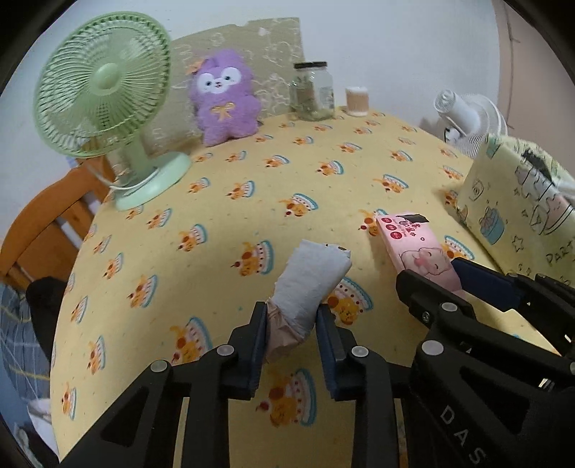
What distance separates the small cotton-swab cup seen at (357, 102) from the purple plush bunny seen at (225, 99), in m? 0.295
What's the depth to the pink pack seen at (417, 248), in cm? 13.1
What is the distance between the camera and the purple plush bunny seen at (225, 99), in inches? 13.5
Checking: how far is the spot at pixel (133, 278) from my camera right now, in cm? 19.0
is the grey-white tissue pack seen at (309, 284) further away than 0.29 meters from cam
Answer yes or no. no
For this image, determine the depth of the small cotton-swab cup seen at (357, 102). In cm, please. 41.2
